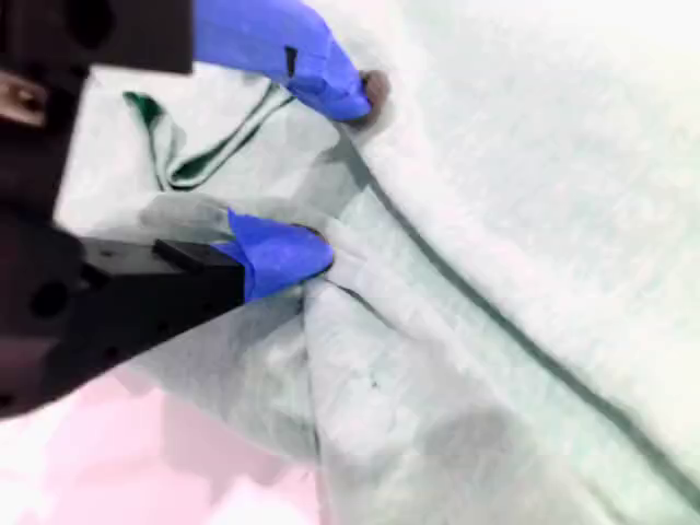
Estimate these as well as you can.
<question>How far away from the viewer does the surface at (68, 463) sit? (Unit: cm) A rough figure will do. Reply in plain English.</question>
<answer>Along the camera's viewing axis, the surface at (68, 463) is 17 centimetres out.</answer>
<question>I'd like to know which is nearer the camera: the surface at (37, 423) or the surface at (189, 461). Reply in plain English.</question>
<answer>Depth-wise, of the surface at (37, 423) and the surface at (189, 461), the nearer is the surface at (189, 461).</answer>
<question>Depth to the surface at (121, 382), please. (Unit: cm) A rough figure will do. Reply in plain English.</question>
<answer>Measured from the camera, the surface at (121, 382) is 17 centimetres away.</answer>
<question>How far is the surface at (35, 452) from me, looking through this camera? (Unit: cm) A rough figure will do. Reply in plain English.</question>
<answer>Relative to the camera, the surface at (35, 452) sits at a depth of 17 centimetres.</answer>
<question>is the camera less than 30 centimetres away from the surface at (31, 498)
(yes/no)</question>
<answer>Yes</answer>
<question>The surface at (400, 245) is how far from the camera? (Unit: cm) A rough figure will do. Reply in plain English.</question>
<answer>The photo places the surface at (400, 245) at a depth of 13 centimetres.</answer>
